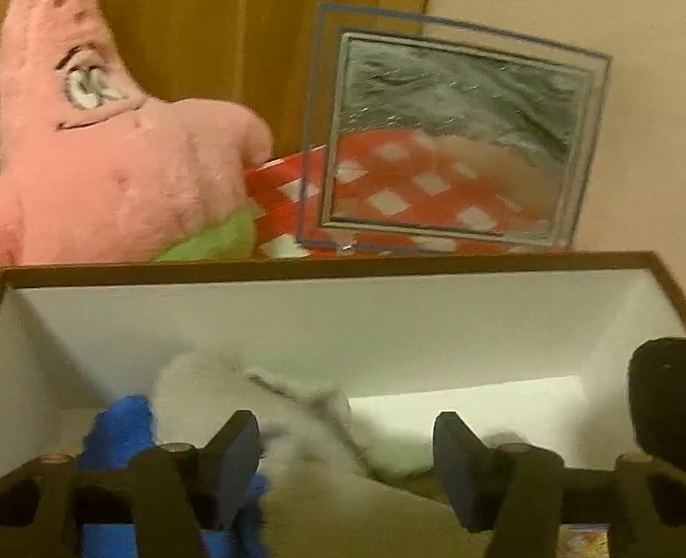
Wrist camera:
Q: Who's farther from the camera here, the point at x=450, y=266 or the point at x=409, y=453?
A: the point at x=409, y=453
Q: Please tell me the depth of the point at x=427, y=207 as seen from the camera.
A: around 47.2 cm
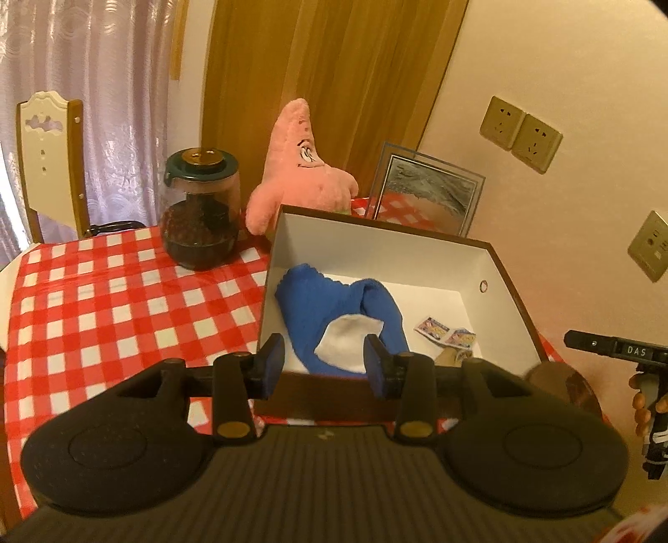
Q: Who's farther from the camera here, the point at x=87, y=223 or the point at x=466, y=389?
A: the point at x=87, y=223
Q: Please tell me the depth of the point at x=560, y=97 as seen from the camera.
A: around 37.4 cm
